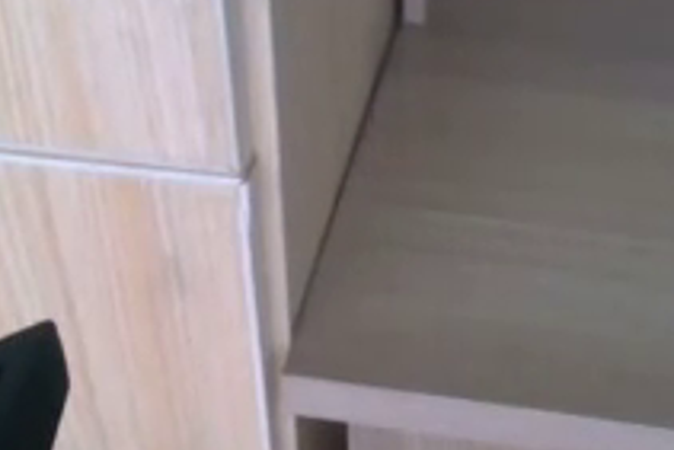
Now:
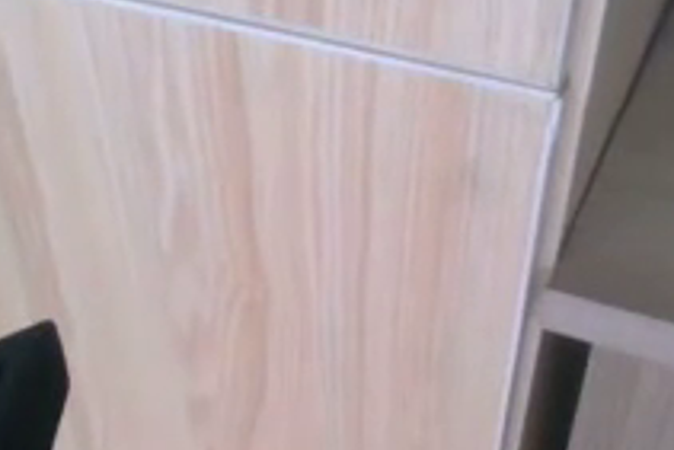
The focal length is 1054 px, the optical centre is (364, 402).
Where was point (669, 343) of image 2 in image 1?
[421, 412]
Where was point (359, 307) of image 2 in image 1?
[95, 415]
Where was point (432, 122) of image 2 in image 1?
[118, 221]
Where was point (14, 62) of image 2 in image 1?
out of view
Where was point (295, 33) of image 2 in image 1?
out of view
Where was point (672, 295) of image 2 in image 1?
[418, 360]
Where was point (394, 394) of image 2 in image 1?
out of view
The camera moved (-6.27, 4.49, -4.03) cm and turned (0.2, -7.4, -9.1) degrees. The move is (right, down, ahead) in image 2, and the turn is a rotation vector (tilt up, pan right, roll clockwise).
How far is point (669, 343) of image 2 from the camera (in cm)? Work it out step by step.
In image 1: (421, 412)
Lens distortion: small
With the camera's turn undone = (421, 412) rotated by (-0.2, 7.4, 9.1) degrees = (556, 436)
Parallax in x = 556 − 669 = -113 px
Pixels from centre = 556 − 364 = 192 px
Depth = (focal length × move right − pixels from centre × move ahead) / parallax = (1054 × (-6.27) − 192 × (-4.03)) / (-113) = (-6608.58 − (-773.76)) / (-113) = -5834.82 / (-113) = 51.6 cm
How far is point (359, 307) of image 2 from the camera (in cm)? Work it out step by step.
In image 1: (95, 415)
Lens distortion: small
With the camera's turn undone = (95, 415) rotated by (-0.2, 7.4, 9.1) degrees = (237, 387)
Parallax in x = 237 − 359 = -122 px
Pixels from centre = 237 − 364 = -127 px
Depth = (focal length × move right − pixels from centre × move ahead) / parallax = (1054 × (-6.27) − (-127) × (-4.03)) / (-122) = (-6608.58 − 511.81) / (-122) = -7120.39 / (-122) = 58.4 cm
